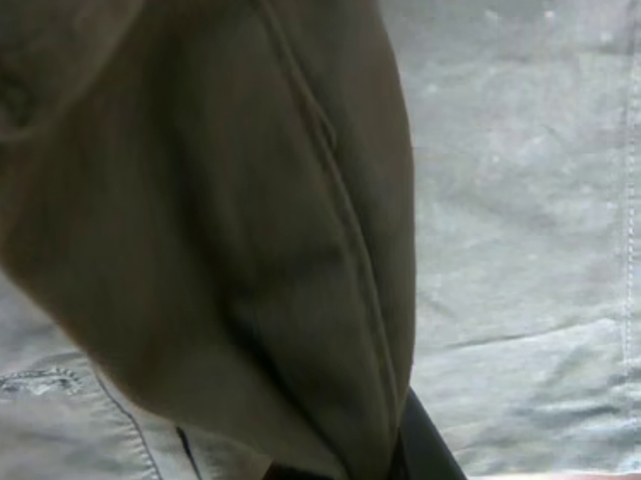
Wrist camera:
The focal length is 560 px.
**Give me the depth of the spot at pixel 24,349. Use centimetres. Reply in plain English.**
The range from the camera to the spot at pixel 24,349 is 19.8 centimetres.

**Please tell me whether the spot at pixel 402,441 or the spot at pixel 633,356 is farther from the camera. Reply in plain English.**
Given the spot at pixel 402,441 and the spot at pixel 633,356, the farther one from the lens is the spot at pixel 633,356.

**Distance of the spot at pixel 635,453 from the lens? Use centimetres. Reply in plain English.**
From where the picture was taken, the spot at pixel 635,453 is about 21.5 centimetres away.

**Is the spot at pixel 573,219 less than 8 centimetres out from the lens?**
No

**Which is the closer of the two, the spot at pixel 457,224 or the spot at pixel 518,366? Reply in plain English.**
Weighing the spot at pixel 457,224 against the spot at pixel 518,366 for camera distance, the nearer is the spot at pixel 457,224.

